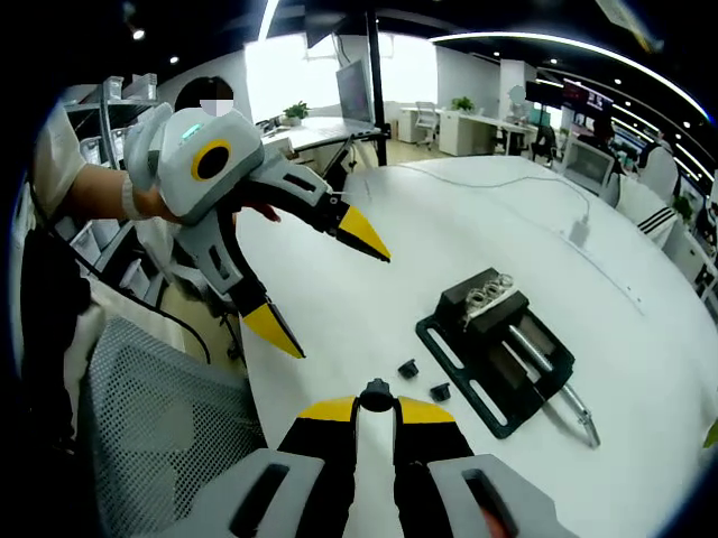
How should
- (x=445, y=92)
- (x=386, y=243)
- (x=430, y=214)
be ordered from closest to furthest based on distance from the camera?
1. (x=386, y=243)
2. (x=430, y=214)
3. (x=445, y=92)

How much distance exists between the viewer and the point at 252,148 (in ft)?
0.394

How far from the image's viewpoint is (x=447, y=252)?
1.120 feet

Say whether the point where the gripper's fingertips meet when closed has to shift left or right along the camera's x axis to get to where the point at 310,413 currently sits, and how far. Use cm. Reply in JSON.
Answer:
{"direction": "left", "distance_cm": 2.8}

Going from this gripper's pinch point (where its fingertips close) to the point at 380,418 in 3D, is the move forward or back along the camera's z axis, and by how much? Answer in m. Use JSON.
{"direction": "forward", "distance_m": 0.059}

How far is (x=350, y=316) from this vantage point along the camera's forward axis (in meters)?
0.268

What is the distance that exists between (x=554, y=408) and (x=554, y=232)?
376 millimetres

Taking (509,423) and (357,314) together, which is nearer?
(509,423)

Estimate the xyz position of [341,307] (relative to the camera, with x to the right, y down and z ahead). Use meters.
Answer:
(-0.036, 0.027, 0.278)

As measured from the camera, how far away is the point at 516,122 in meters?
2.734

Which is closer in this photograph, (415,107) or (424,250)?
(424,250)

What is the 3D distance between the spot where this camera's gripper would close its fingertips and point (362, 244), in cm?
10.1

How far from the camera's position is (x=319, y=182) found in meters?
0.163

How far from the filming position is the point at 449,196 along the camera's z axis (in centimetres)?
48.4

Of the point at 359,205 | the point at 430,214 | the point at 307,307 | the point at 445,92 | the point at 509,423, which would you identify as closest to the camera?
the point at 509,423

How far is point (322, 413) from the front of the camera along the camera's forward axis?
0.082m

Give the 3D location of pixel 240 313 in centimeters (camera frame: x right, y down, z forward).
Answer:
(-9.1, 2.0, 14.7)

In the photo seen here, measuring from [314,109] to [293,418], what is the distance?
14.675ft

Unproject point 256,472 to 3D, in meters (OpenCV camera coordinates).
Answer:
(-0.032, 0.051, 0.044)

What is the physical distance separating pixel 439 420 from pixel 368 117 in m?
0.792

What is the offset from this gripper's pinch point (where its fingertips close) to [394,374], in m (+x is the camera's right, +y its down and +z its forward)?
(0.017, 0.024, 0.089)

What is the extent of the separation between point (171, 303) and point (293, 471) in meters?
1.989

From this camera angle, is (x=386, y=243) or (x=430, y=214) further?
(x=430, y=214)

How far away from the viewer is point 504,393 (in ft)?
0.577

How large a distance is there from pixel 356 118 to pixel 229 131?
80.0 centimetres

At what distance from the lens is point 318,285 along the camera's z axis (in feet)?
1.006

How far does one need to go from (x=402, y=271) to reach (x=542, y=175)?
0.812 meters
